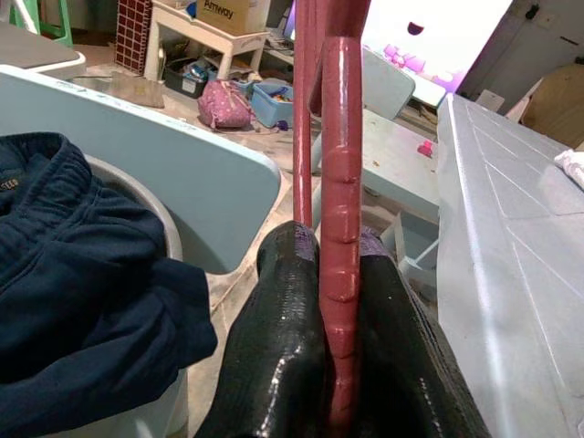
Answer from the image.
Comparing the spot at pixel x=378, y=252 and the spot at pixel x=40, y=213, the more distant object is the spot at pixel x=40, y=213.
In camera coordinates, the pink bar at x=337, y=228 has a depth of 6.4cm.
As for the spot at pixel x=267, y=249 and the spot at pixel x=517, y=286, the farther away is the spot at pixel x=517, y=286.
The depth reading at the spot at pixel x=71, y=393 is 20.9cm.
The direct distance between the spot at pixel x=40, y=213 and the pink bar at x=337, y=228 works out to 27.8cm.
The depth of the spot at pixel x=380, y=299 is 6.2cm.
